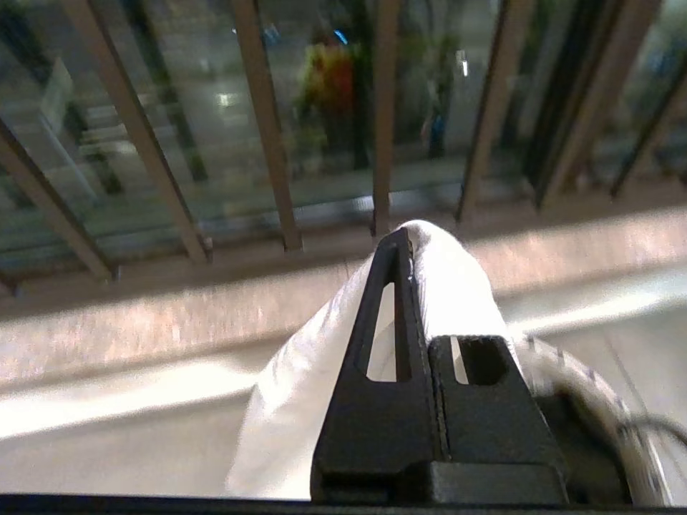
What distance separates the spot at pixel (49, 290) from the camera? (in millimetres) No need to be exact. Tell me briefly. That's 681 mm.
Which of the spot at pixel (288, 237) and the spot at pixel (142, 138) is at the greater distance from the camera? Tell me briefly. That's the spot at pixel (288, 237).
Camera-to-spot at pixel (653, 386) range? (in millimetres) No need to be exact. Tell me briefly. It's roughly 843 mm from the lens.
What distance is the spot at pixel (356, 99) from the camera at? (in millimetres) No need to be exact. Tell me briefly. Close to 564 mm.
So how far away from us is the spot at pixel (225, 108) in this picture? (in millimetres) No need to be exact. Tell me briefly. The depth is 561 mm.
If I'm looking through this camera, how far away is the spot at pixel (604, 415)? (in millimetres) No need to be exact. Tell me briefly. The camera is 519 mm from the spot at pixel (604, 415).
